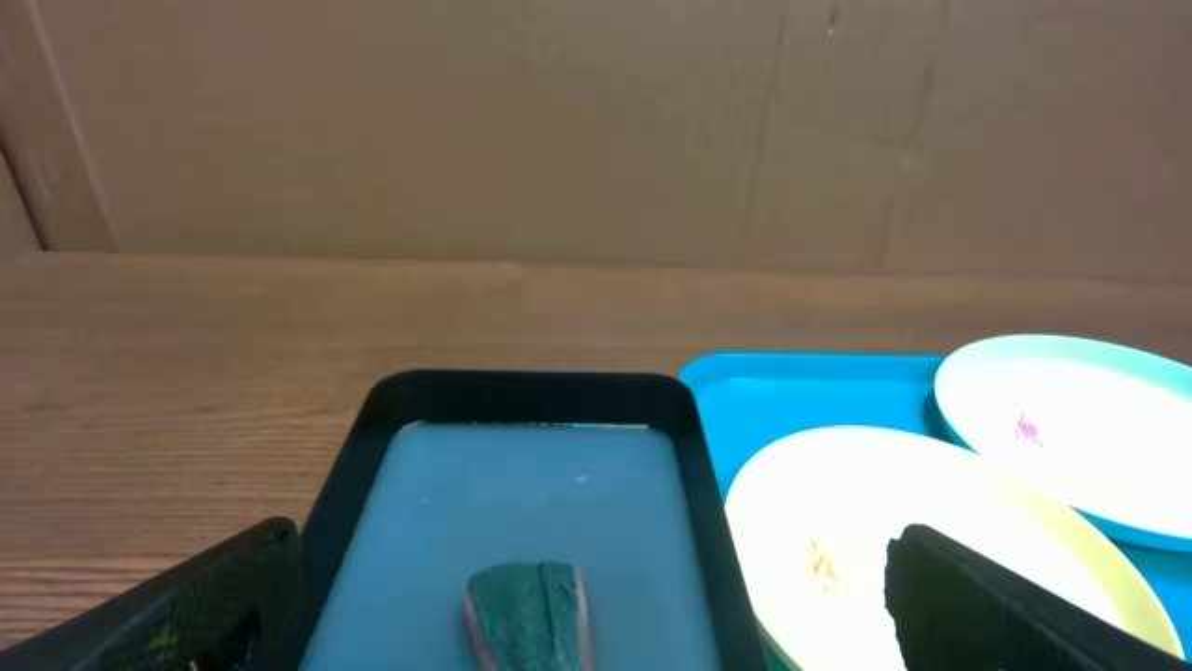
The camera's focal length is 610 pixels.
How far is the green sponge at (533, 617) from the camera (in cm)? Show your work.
Actual size ≈ 4.9 cm
Opposite edges: (466, 620), (587, 615)
Apparent size = √((587 − 466)² + (620 − 615)²) = 121 px
Distance from the camera = focal length × actual size / apparent size = 610 × 4.9 / 121 = 24.7 cm
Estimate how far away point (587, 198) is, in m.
0.599
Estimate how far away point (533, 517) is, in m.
0.316
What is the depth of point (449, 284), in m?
0.568
